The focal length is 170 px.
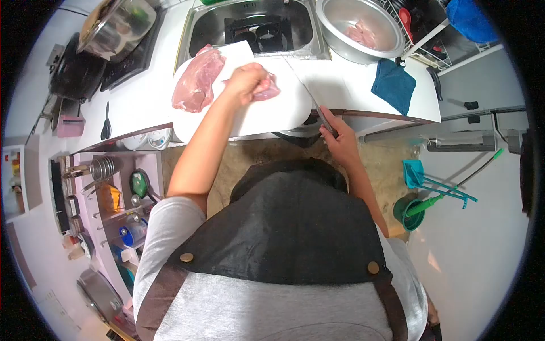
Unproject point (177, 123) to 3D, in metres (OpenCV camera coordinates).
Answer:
(-0.257, -0.140, 0.438)

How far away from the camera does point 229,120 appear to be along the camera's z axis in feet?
0.99

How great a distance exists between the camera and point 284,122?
40.0cm

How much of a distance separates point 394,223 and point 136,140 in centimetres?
221.0

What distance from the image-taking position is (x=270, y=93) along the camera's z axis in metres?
0.34

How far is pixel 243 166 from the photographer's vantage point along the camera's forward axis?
4.341 ft

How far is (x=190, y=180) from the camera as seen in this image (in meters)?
0.28

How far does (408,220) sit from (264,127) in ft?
4.77

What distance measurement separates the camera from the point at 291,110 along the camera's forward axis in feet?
1.29

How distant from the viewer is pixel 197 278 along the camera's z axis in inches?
5.21

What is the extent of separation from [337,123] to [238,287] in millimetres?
331

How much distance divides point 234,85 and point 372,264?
0.33 meters

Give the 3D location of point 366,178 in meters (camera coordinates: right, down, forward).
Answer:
(0.197, 0.013, 0.307)

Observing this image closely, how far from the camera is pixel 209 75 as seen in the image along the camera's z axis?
0.37 metres

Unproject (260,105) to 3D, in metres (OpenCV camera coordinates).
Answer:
(-0.018, -0.161, 0.398)

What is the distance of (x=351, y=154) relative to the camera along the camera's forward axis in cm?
31.7
